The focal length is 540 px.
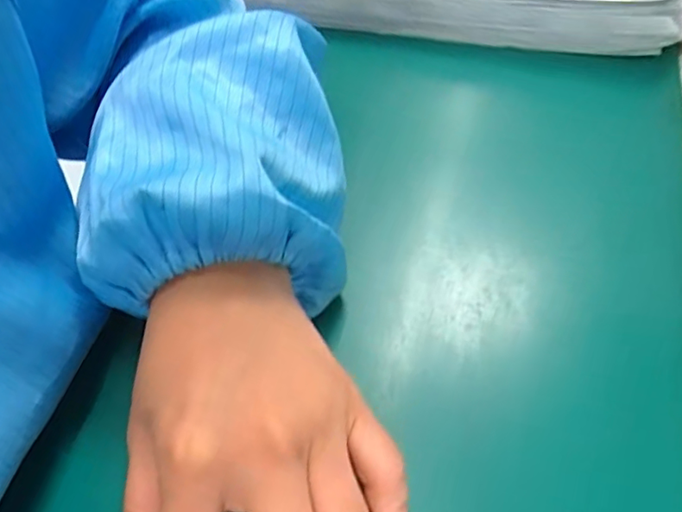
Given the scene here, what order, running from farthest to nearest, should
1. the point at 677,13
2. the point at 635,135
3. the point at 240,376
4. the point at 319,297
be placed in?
1. the point at 635,135
2. the point at 677,13
3. the point at 319,297
4. the point at 240,376

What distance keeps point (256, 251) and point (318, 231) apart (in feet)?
0.08

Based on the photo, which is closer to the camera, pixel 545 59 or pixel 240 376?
pixel 240 376

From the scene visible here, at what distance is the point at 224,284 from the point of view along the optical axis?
0.19 metres

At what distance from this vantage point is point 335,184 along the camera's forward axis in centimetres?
22.8

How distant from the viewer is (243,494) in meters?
0.16

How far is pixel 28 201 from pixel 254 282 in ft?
0.29

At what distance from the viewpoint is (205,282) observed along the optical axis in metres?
0.19

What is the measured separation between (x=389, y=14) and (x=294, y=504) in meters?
0.31

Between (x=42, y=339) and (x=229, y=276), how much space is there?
0.07m

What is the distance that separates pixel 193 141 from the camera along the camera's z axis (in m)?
0.19

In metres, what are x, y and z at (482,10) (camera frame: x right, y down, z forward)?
(0.087, -0.154, 0.346)

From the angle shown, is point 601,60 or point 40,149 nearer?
point 40,149

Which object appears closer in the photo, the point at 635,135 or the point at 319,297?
the point at 319,297

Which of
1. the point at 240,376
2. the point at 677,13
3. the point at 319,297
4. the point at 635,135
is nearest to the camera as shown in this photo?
the point at 240,376

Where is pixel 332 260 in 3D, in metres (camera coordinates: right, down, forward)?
(-0.004, 0.002, 0.220)

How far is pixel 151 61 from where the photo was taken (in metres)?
0.21

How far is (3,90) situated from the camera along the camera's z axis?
0.17 m

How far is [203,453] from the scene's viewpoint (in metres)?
0.15

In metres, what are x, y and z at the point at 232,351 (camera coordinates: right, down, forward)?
(-0.036, 0.031, 0.174)

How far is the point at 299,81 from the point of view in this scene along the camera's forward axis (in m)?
0.22

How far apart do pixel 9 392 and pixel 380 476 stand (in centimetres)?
12.6

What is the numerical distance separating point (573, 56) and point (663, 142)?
0.248 ft
